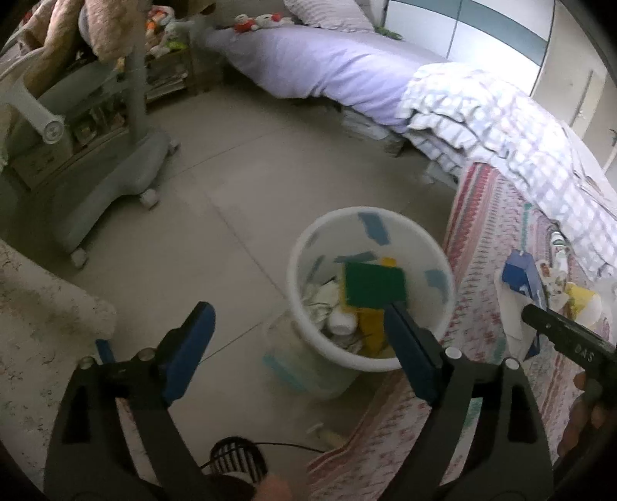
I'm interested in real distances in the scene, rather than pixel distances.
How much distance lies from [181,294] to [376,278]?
1.467 feet

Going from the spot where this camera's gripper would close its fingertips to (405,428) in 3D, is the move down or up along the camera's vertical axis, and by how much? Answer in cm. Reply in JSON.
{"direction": "down", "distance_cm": 13.1}

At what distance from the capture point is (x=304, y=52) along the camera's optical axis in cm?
63.1

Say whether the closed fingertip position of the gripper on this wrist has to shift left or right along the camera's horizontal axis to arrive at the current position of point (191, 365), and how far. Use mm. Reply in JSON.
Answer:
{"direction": "left", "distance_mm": 42}

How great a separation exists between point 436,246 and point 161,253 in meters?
0.615

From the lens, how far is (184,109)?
1024 millimetres

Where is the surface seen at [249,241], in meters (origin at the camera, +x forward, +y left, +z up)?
(0.597, 0.128, 0.002)

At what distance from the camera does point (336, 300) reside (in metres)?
0.289

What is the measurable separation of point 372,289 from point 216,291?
1.245 feet

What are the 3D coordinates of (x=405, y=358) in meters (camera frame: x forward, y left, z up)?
(0.082, -0.043, -0.047)

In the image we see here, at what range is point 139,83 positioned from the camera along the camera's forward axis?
0.503 meters

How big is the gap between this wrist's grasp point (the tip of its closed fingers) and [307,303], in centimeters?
17.9

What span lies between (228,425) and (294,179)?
695mm

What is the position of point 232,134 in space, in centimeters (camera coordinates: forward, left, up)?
(86.9, 27.1, 43.9)

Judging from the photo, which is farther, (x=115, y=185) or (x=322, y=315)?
(x=115, y=185)

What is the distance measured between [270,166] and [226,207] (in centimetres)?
21.9

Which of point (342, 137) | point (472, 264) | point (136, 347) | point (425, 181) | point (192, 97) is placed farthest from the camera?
point (192, 97)

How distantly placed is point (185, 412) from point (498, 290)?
1.915 feet

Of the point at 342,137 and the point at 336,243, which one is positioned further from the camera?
the point at 342,137

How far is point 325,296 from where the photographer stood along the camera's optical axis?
0.981 feet

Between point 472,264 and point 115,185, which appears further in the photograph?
point 115,185

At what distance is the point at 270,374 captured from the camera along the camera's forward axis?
42.2 cm

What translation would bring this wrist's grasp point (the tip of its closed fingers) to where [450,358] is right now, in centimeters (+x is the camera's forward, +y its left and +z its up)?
(-6.6, -5.4, -0.7)

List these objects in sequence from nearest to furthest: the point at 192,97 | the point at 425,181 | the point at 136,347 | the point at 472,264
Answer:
the point at 472,264, the point at 136,347, the point at 425,181, the point at 192,97

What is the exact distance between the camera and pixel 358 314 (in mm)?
295

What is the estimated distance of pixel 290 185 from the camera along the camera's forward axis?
71.9 centimetres

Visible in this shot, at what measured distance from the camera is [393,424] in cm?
15.9
